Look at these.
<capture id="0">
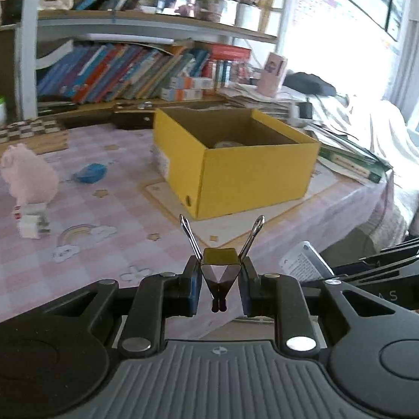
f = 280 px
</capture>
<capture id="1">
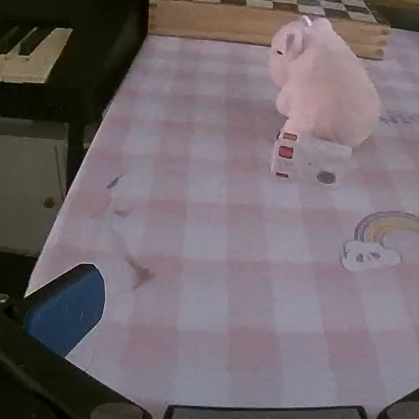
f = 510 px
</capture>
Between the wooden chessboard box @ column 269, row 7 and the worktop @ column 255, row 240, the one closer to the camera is the worktop.
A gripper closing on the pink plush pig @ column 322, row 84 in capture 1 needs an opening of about 77 mm.
